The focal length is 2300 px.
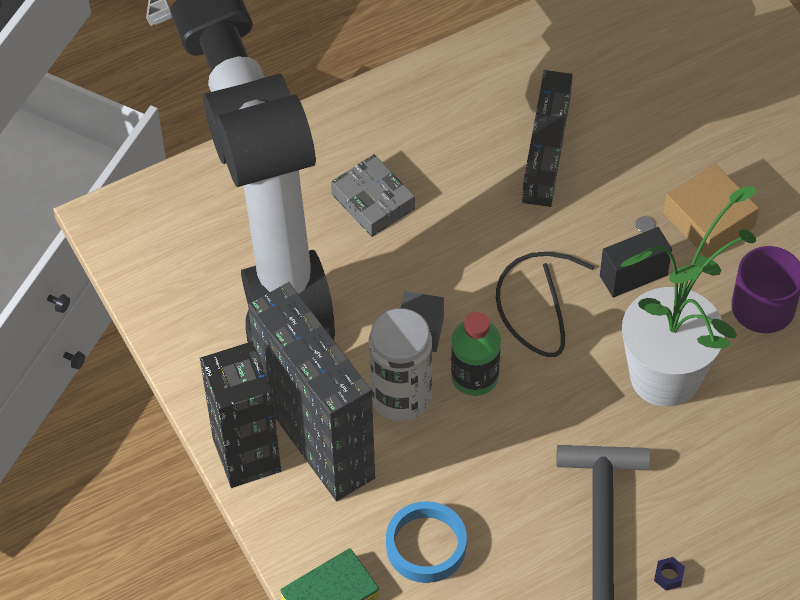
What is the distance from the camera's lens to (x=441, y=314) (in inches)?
112.35

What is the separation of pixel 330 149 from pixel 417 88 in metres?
0.152

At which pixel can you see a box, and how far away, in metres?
[373,195], 2.958 metres

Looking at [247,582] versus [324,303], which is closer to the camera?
[324,303]

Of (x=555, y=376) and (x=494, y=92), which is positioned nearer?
(x=555, y=376)

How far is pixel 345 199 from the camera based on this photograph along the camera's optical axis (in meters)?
2.963

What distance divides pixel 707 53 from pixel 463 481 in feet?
2.405

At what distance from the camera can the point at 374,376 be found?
2.751 meters

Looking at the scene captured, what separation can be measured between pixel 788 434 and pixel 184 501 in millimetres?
1113

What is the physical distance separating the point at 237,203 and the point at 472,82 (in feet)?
1.197

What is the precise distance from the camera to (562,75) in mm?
3038

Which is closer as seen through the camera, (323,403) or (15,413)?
(323,403)

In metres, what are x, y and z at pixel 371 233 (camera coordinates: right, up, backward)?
(-0.037, 0.085, -2.953)

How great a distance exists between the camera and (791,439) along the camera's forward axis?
2798 mm

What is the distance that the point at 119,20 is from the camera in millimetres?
4064

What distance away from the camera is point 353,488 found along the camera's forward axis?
2.758 m

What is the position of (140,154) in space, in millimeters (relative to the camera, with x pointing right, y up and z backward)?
(-382, 214, -3388)

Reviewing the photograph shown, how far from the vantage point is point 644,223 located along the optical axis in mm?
2965
